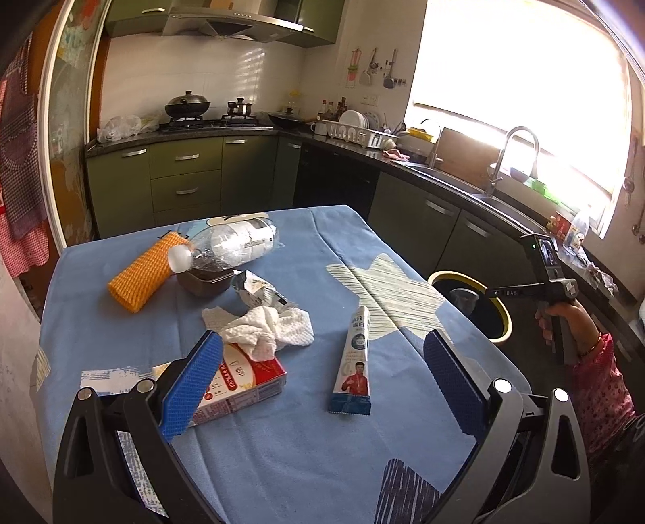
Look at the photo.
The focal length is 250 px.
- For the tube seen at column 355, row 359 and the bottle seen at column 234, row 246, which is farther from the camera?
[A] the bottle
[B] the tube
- [A] the bottle
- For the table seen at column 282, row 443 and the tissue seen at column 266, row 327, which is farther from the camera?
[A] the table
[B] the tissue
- [B] the tissue
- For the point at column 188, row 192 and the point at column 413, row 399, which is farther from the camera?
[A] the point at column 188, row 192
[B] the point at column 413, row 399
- [A] the point at column 188, row 192
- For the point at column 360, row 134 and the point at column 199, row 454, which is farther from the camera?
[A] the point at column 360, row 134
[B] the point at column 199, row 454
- [A] the point at column 360, row 134
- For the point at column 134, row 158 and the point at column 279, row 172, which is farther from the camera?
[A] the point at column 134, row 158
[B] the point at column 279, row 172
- [B] the point at column 279, row 172
